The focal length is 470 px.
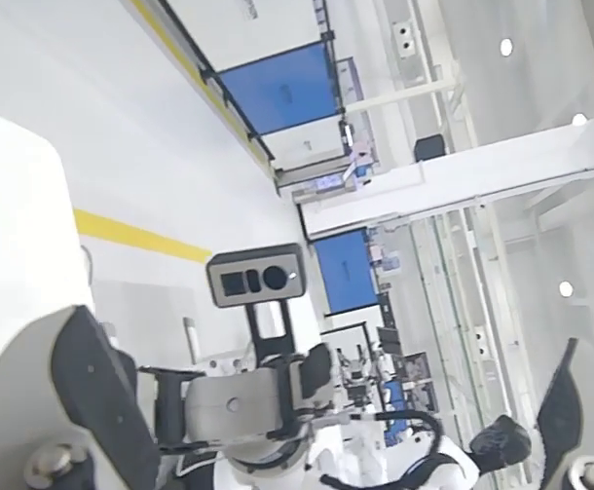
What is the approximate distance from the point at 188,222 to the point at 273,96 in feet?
6.995

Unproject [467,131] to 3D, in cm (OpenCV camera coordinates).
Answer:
(241.6, -159.3, 670.9)

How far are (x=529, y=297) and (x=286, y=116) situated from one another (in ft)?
13.965

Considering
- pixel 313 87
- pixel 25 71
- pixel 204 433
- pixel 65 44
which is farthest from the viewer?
pixel 313 87

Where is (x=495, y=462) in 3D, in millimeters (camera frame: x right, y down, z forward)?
(802, 874, 1721)

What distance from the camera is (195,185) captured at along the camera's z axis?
3.315 metres

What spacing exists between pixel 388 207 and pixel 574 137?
2.386 metres

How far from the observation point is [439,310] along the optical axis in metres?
6.901

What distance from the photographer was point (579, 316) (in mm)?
6253

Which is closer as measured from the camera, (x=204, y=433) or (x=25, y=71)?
(x=204, y=433)

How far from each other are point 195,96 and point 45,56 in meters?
1.891

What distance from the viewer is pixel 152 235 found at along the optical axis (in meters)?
2.528

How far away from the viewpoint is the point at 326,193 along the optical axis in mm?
6323

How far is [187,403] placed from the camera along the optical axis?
0.266 m

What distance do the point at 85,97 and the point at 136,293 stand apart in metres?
0.879

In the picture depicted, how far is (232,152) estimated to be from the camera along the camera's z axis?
4538 millimetres

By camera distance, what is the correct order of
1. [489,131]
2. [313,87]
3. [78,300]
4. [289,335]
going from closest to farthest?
1. [289,335]
2. [78,300]
3. [313,87]
4. [489,131]

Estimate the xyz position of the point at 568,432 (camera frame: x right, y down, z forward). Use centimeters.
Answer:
(5.8, 3.9, 9.0)

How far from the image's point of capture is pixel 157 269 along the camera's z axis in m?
2.495

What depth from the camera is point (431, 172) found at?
5.988m

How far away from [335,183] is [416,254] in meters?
1.827

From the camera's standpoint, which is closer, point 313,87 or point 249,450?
point 249,450

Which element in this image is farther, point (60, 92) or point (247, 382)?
point (60, 92)
